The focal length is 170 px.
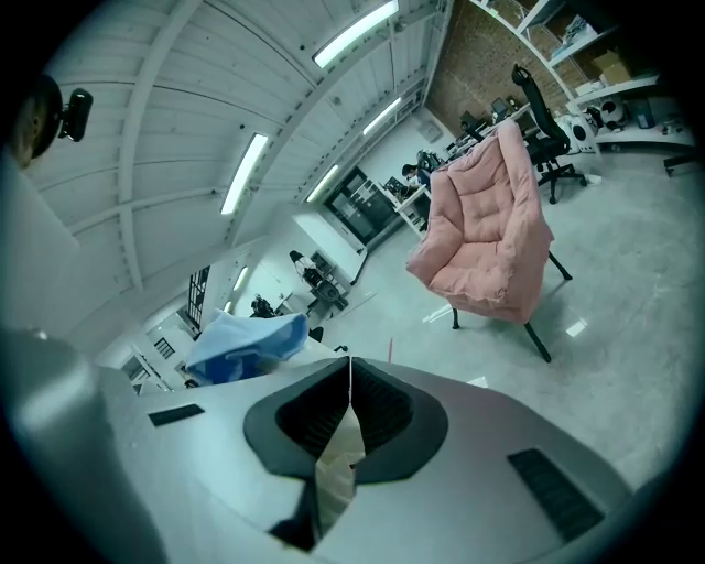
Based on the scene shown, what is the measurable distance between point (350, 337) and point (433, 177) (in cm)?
198.9

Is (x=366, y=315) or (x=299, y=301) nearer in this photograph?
(x=366, y=315)

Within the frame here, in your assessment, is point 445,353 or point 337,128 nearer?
point 445,353

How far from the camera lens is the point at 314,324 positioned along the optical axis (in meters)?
3.91

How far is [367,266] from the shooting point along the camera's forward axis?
15.497 ft

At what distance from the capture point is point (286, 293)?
494.0 cm

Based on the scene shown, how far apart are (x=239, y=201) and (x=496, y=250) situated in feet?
12.04

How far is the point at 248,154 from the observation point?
4.780 feet

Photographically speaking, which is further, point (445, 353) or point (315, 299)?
point (315, 299)

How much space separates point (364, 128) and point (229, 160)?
3022mm

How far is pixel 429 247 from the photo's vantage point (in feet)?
2.81

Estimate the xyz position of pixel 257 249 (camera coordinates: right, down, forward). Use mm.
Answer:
(-2850, -916, 4577)

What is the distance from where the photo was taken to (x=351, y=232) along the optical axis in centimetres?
580.9

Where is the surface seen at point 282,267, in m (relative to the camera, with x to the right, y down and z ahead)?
(-2.015, -0.372, 4.611)

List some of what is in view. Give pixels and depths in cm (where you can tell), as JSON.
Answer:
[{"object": "pink armchair", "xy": [485, 238], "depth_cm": 74.3}, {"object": "blue cloth", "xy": [248, 342]}]

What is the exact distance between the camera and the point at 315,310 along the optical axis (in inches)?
170.89

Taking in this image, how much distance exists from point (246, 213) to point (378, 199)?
397.3 centimetres

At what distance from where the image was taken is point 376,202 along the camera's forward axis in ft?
16.98
